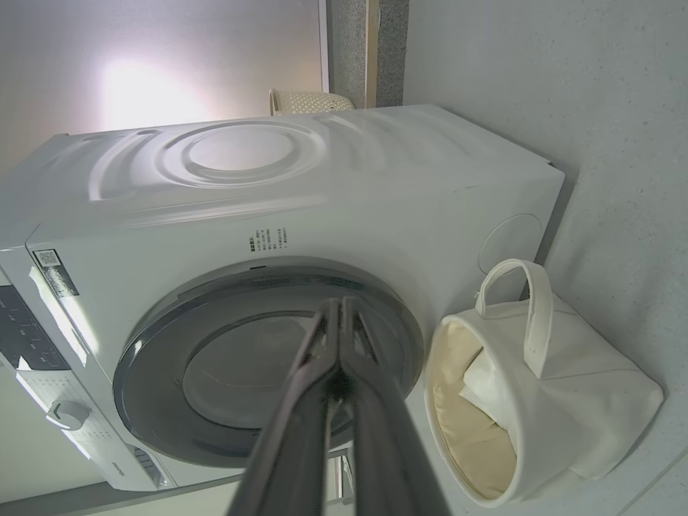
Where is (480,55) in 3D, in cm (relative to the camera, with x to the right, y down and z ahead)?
(26.8, -39.9, 70.6)

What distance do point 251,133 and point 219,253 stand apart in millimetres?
295

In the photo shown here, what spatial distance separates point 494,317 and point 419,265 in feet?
0.409

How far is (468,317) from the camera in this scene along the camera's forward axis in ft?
1.655

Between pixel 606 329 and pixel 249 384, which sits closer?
pixel 606 329

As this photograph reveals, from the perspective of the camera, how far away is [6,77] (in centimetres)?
102.4

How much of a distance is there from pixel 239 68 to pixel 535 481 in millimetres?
1325

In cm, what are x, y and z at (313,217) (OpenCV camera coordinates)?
(-3.8, -4.9, 44.2)

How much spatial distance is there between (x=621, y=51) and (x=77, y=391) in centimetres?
86.2

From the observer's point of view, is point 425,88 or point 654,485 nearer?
point 654,485

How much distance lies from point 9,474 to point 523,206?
8.752 ft

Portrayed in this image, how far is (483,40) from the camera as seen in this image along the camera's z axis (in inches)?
27.22

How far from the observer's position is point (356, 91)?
107.1cm

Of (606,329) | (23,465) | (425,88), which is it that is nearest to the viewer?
(606,329)

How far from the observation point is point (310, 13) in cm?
118.4

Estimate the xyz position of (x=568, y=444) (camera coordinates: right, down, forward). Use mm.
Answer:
(269, 224, 426)

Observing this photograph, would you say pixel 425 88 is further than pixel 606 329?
Yes

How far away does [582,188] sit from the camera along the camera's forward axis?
1.707 feet

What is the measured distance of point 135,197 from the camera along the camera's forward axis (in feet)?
1.420

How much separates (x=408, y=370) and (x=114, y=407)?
0.463 m

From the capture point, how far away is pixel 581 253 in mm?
539

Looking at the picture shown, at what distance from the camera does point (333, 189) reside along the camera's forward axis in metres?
0.463

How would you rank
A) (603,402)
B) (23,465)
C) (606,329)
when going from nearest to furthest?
(603,402) < (606,329) < (23,465)
